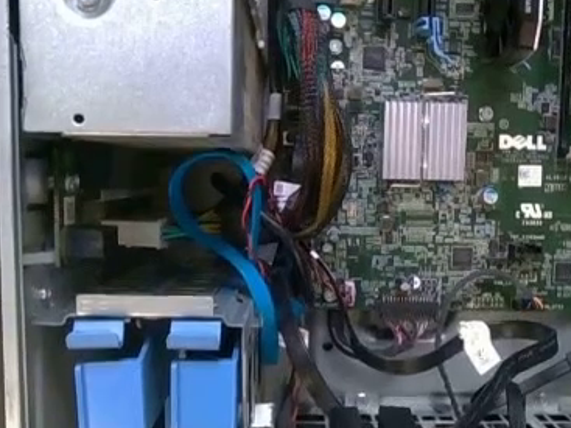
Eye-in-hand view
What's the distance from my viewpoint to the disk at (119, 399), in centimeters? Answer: ~20.0 centimeters
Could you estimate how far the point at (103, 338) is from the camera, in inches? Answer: ~7.6 inches
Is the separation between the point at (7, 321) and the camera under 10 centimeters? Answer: no
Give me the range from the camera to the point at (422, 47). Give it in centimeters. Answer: ~32.3 centimeters
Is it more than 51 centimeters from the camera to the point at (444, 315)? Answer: no
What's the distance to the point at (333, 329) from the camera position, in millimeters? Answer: ~333 millimeters
